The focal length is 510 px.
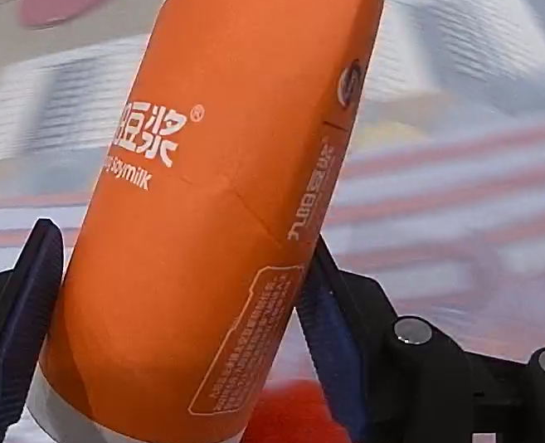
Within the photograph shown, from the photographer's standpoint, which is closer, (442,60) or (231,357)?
(231,357)

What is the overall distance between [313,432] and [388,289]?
96 millimetres

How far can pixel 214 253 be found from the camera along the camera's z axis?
0.091m

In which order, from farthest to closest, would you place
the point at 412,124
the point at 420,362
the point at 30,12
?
1. the point at 30,12
2. the point at 412,124
3. the point at 420,362

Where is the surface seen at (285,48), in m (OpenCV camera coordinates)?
(0.003, -0.031, 0.089)

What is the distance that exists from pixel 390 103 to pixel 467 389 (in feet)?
1.087

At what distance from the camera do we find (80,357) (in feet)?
0.312

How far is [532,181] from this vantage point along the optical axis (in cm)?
31.5

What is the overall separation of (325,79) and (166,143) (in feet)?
0.104

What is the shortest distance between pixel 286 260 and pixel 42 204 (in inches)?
13.34

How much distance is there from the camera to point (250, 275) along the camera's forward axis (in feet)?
0.304

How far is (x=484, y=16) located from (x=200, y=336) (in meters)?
0.432

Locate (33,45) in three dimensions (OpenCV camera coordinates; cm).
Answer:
(-66.3, -47.9, 125.4)

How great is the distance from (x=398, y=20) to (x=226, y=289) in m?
0.410

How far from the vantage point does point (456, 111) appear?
0.360 meters

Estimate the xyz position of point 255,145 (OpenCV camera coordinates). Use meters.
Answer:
(-0.003, -0.013, 0.090)

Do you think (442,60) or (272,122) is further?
(442,60)

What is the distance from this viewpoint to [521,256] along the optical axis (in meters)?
0.293

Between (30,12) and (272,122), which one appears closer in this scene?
(272,122)

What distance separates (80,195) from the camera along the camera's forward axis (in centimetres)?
37.9

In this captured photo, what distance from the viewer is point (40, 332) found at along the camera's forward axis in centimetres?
9.4

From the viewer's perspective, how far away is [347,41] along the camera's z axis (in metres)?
0.090

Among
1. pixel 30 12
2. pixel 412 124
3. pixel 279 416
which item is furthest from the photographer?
pixel 30 12
